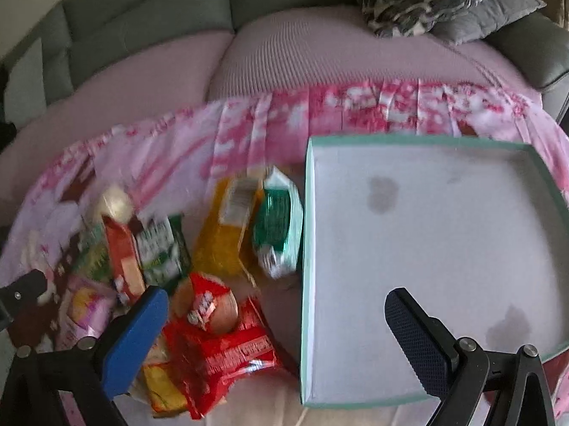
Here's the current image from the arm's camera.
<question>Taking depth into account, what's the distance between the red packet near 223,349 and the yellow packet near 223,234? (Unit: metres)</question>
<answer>I get 0.085 metres.</answer>
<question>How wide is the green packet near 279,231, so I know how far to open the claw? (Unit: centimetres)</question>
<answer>Around 3.5 centimetres across.</answer>
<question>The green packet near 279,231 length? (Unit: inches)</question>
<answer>I'd guess 3.0 inches.</answer>
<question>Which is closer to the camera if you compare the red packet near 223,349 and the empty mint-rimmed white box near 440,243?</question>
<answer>I'd say the red packet.</answer>
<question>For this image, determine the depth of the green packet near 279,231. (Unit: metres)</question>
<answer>It's about 0.173 metres away.</answer>
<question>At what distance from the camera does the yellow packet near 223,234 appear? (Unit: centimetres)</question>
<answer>19.2 centimetres.</answer>
